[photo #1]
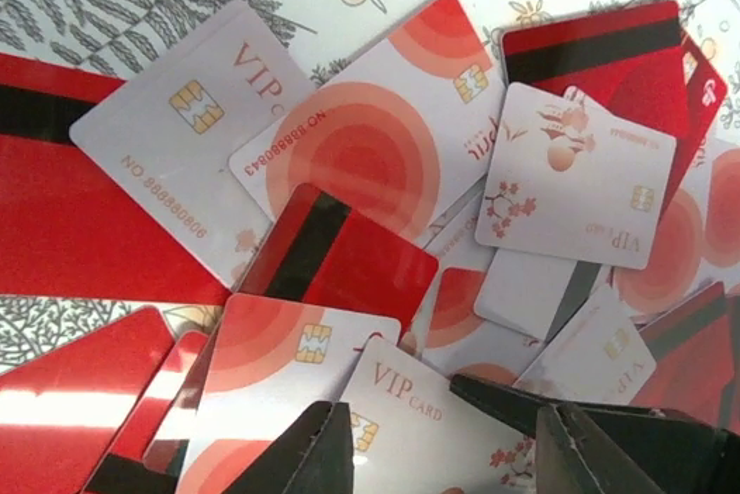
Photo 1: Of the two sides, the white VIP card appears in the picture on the right.
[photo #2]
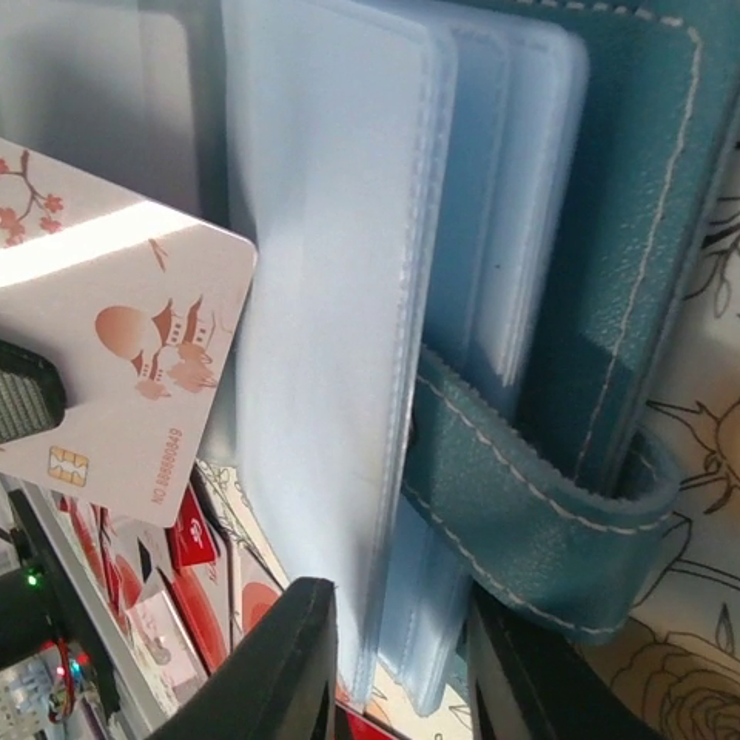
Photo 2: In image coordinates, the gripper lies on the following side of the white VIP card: right.
